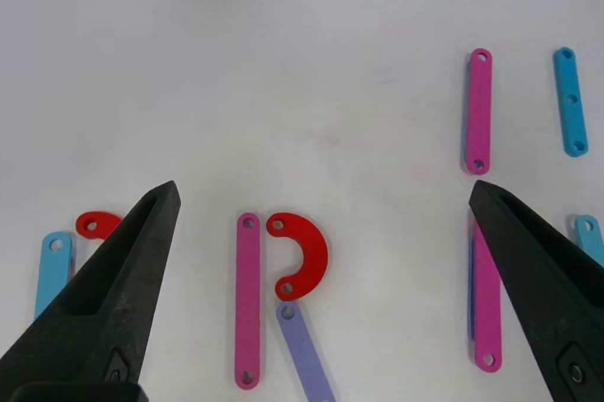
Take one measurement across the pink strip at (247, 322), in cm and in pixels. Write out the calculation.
Real size ≈ 12.9 cm
Opposite edges: (247, 389), (249, 213)
Apparent size = √((249 - 247)² + (389 - 213)²) = 176 px
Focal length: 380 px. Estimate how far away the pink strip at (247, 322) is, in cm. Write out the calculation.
Distance from the camera = focal length × real size / apparent size = 380 × 12.9 / 176 = 27.9 cm
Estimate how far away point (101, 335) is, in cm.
7.0
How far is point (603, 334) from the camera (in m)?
0.07
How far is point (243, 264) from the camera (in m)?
0.29
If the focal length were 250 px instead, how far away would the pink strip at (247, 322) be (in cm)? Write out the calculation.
Distance from the camera = focal length × real size / apparent size = 250 × 12.9 / 176 = 18.3 cm
